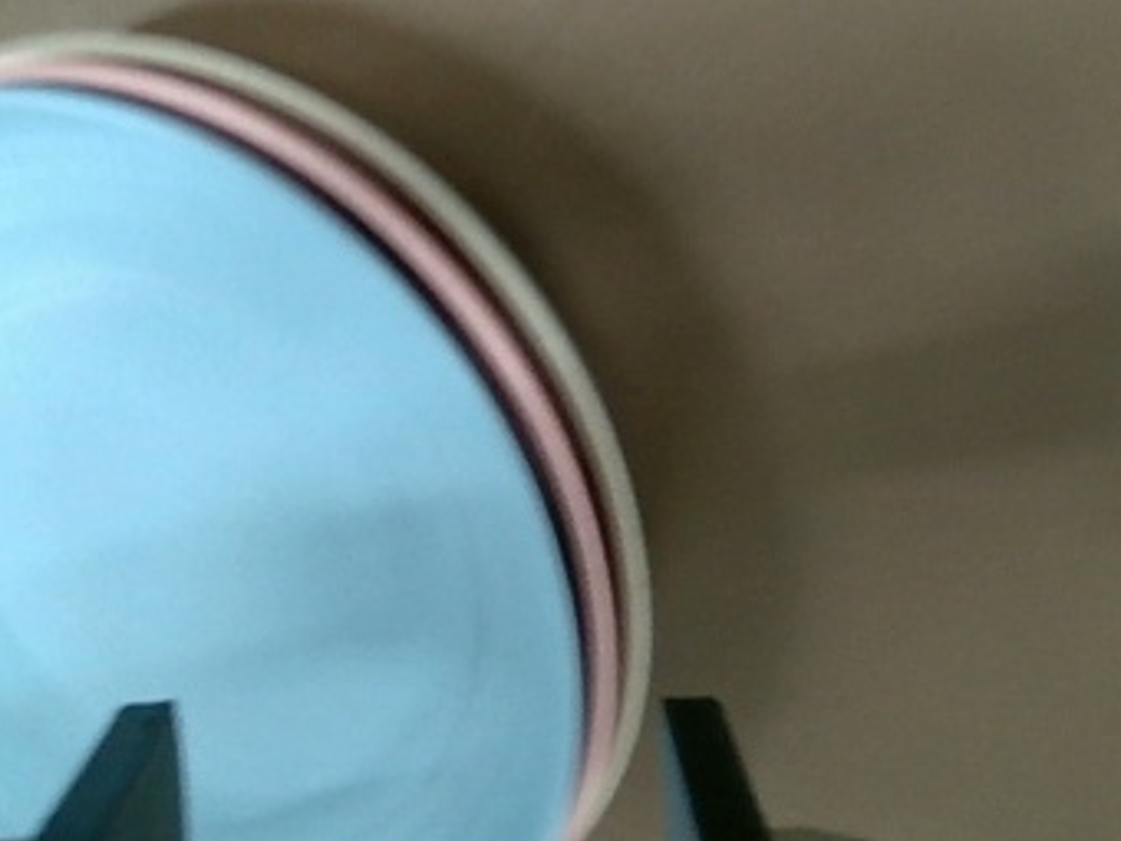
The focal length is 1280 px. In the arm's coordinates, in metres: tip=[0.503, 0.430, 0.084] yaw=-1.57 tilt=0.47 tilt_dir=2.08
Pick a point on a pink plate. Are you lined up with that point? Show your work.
Pink plate: pixel (548, 453)
Where the gripper would land: (562, 561)
Error right in the image ≈ -0.004 m
Error up in the image ≈ 0.017 m
Image right, in the arm's axes = (cos(yaw), sin(yaw)) = (cos(-1.57), sin(-1.57)) = (0.001, -1.000)
Image up, in the arm's axes = (-sin(yaw), cos(yaw)) = (1.000, 0.001)
Move = error right × image right + error up × image up = -0.004 × (0.001, -1.000) + 0.017 × (1.000, 0.001) = (0.017, 0.004) m
New position = tip + move = (0.503, 0.430) + (0.017, 0.004) = (0.520, 0.434) m
Length of the move = √(0.017² + 0.004²) = 0.017 m
Lined up (within 0.02 m)? 0.017 < 0.02, so yes
